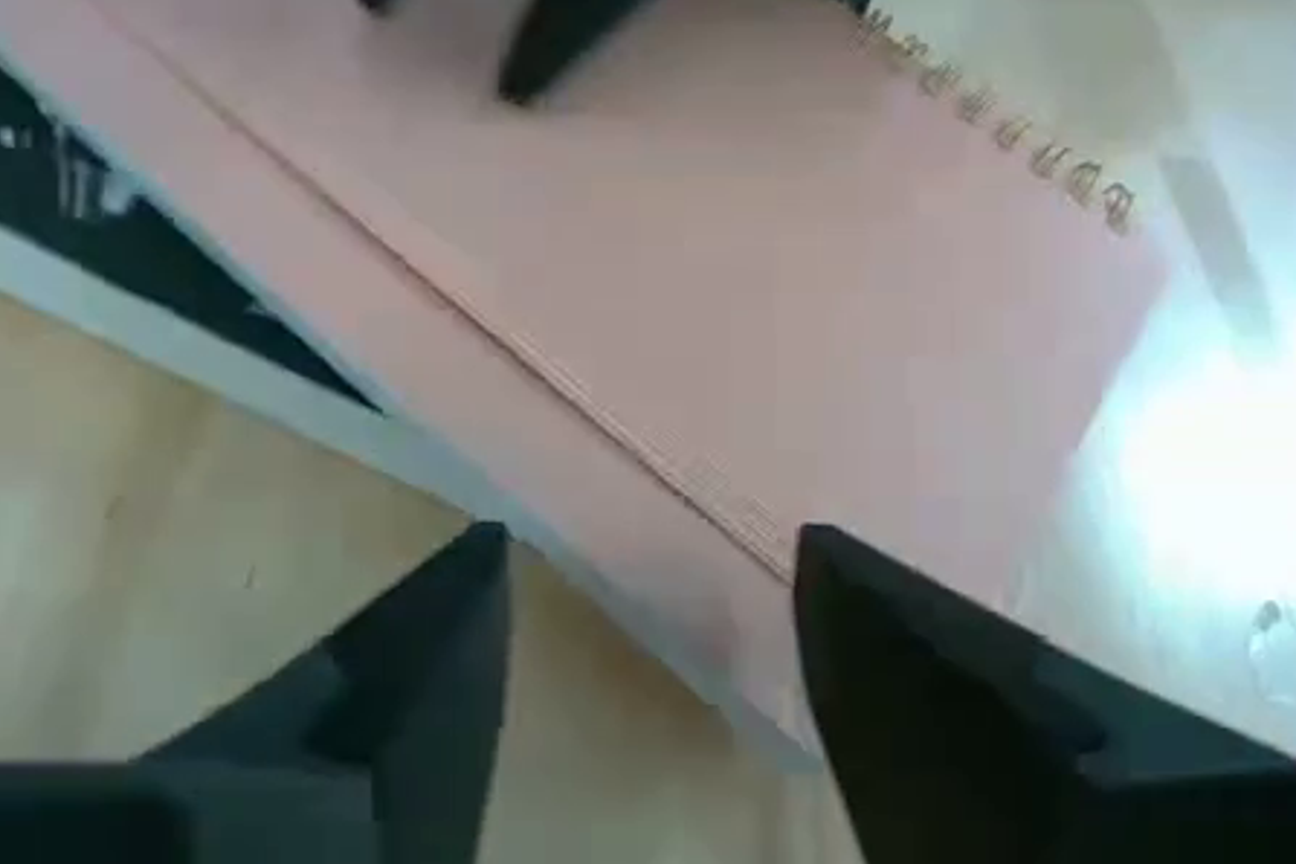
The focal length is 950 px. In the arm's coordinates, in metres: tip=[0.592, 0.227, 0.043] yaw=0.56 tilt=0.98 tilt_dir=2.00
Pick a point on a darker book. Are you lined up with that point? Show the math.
Darker book: at (42, 184)
Spot straight below the gripper: (646, 631)
Error right in the picture ≈ -0.091 m
Error up in the picture ≈ 0.060 m
Picture right, in the arm's axes = (cos(yaw), sin(yaw)) = (cos(0.56), sin(0.56)) = (0.847, 0.531)
Picture up, in the arm's axes = (-sin(yaw), cos(yaw)) = (-0.531, 0.847)
Move = error right × picture right + error up × picture up = -0.091 × (0.847, 0.531) + 0.060 × (-0.531, 0.847) = (-0.109, 0.002) m
New position = tip + move = (0.592, 0.227) + (-0.109, 0.002) = (0.483, 0.229) m
Length of the move = √((-0.109)² + 0.002²) = 0.109 m
Lined up (within 0.02 m)? 0.109 ≥ 0.02, so no
